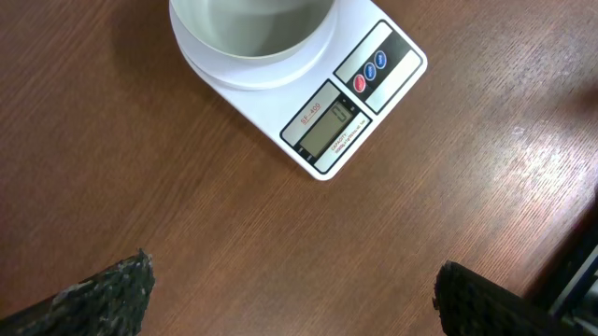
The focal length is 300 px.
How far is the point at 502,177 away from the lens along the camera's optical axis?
29.2 cm

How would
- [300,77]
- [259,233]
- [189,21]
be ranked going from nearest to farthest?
1. [189,21]
2. [300,77]
3. [259,233]

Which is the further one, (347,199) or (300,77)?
(347,199)

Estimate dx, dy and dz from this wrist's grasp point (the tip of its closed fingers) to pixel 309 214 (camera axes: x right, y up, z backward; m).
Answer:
(0.011, -0.010, -0.194)

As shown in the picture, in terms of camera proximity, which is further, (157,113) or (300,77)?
(157,113)

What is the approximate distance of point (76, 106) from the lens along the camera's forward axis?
0.949 feet

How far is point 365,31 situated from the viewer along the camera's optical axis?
0.890 feet

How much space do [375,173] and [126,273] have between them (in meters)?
0.242

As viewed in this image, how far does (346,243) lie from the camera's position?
0.289 meters

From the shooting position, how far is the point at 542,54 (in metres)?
0.295

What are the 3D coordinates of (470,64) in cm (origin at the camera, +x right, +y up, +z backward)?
(16.7, 10.1, -29.4)

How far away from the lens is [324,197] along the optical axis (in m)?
0.289

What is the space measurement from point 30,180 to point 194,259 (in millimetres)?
175

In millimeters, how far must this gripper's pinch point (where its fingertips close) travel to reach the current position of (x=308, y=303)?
214

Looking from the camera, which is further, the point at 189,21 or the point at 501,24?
the point at 501,24

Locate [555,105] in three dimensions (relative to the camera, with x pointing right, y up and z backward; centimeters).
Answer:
(25.1, 6.2, -29.4)

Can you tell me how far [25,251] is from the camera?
285 millimetres

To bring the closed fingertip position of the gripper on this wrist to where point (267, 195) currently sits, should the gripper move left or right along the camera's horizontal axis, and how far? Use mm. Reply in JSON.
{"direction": "left", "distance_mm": 29}

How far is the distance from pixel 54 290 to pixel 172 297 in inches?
4.40

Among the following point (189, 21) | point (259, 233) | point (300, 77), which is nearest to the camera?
point (189, 21)

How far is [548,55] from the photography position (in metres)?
0.295

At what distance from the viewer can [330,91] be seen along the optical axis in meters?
0.271

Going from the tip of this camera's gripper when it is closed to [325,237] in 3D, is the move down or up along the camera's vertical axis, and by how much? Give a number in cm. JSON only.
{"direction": "down", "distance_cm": 3.2}

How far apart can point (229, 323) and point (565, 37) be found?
429 mm

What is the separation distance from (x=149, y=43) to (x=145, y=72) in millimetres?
29

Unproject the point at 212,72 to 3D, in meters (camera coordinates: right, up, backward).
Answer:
(-0.072, 0.080, -0.253)

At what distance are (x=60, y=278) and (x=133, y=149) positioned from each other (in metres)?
0.140
